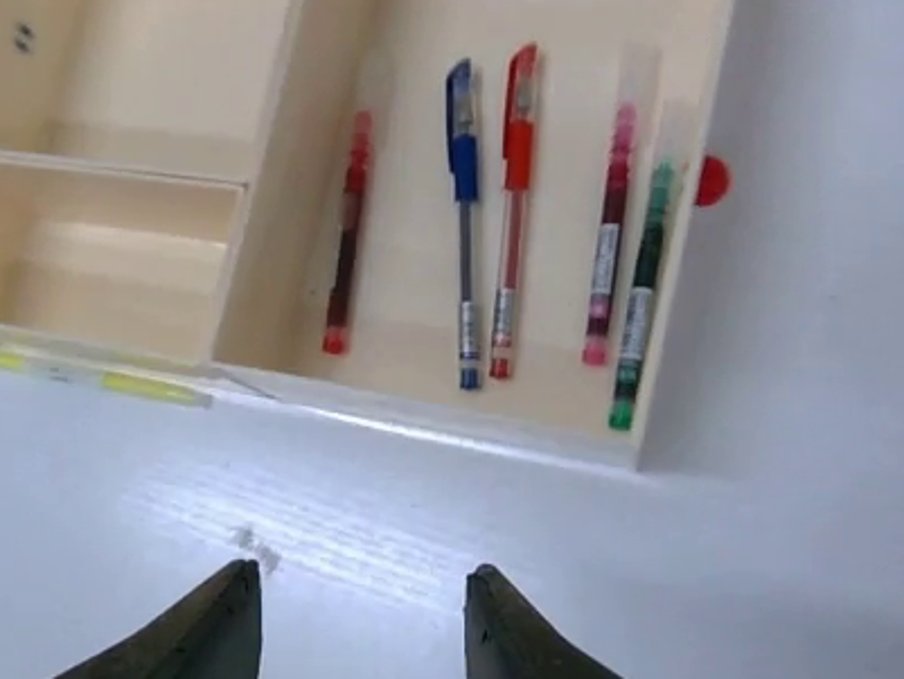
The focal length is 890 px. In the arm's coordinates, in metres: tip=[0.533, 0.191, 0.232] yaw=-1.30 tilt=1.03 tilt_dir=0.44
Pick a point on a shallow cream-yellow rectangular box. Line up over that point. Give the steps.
Shallow cream-yellow rectangular box: pixel (158, 37)
Where the gripper would land: (529, 586)
Gap right in the image ≈ -0.181 m
Gap up in the image ≈ 0.276 m
Image right, in the arm's axes = (cos(yaw), sin(yaw)) = (cos(-1.30), sin(-1.30)) = (0.267, -0.964)
Image up, in the arm's axes = (-sin(yaw), cos(yaw)) = (0.964, 0.267)
Move = gap right · image right + gap up · image up = -0.181 · (0.267, -0.964) + 0.276 · (0.964, 0.267) = (0.218, 0.248) m
New position = tip + move = (0.533, 0.191) + (0.218, 0.248) = (0.751, 0.439) m
Length of the move = √(0.218² + 0.248²) = 0.330 m
Lined up before moving (within 0.02 m)? 0.330 ≥ 0.02, so no
